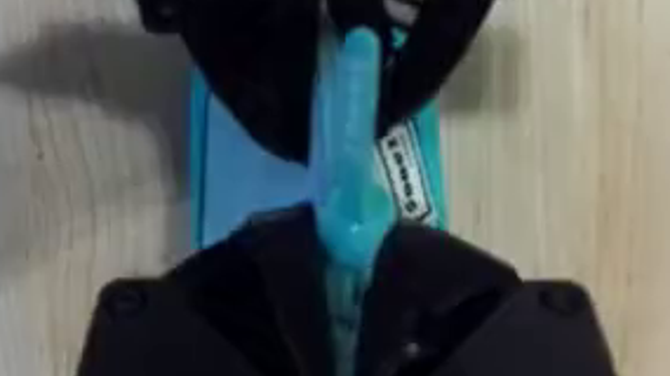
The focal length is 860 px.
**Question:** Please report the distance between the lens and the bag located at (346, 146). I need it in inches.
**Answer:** ~7.9 inches

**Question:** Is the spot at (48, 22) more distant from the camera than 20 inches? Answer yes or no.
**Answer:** no

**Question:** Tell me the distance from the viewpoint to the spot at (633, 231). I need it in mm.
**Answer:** ~315 millimetres

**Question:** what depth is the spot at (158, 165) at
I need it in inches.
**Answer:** ~11.1 inches

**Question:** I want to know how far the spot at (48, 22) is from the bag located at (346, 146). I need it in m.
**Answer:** ~0.122 metres

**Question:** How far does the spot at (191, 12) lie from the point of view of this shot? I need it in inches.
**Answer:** ~6.6 inches

